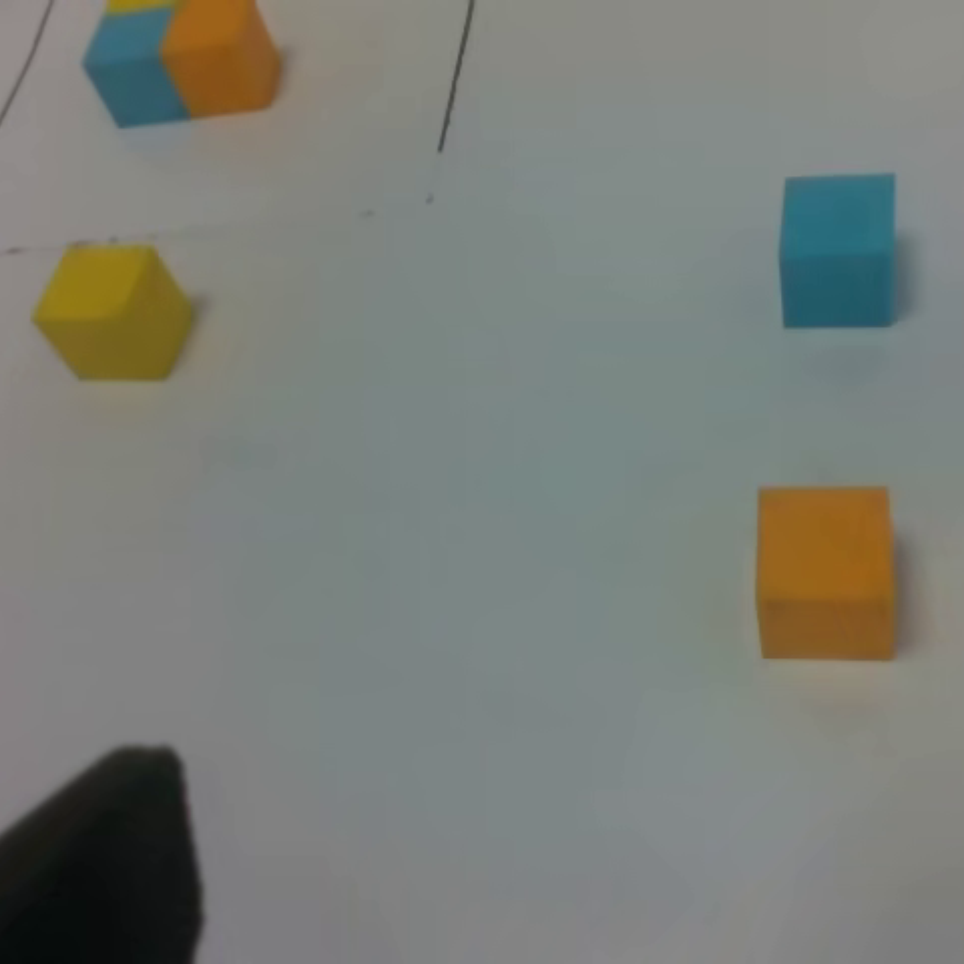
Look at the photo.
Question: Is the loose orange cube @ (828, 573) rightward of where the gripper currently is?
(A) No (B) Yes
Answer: (B)

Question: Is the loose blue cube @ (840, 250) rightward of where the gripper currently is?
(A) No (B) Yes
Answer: (B)

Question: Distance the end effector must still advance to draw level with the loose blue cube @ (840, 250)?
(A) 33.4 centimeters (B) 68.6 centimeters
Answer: (A)

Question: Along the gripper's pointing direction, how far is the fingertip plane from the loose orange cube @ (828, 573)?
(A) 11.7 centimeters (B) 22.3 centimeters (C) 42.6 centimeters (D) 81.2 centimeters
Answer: (B)

